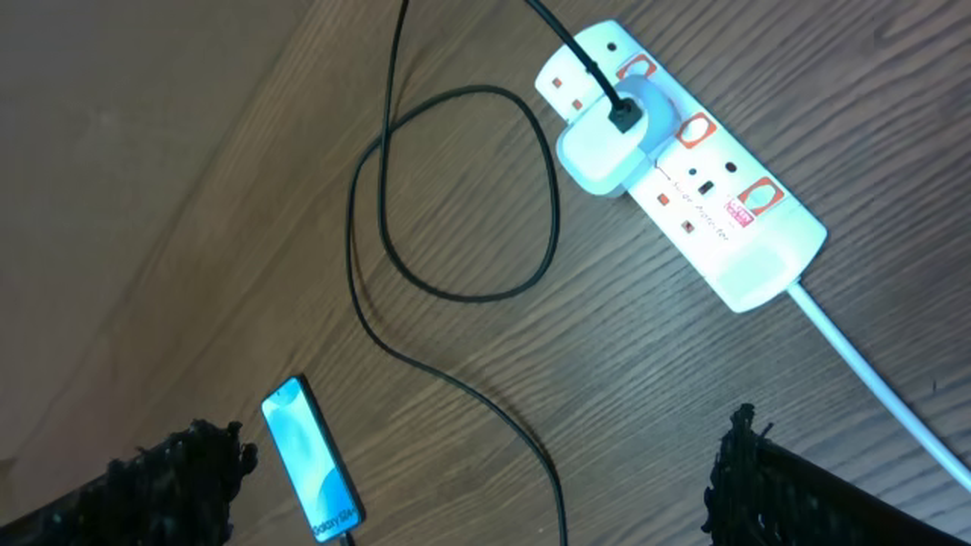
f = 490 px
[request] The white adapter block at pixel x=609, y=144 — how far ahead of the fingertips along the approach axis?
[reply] ~21.8 cm
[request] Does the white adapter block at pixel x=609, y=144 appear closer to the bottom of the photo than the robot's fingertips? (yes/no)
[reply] No
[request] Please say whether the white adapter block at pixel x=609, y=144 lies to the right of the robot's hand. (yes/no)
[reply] Yes
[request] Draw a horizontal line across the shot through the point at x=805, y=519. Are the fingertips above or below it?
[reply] Above
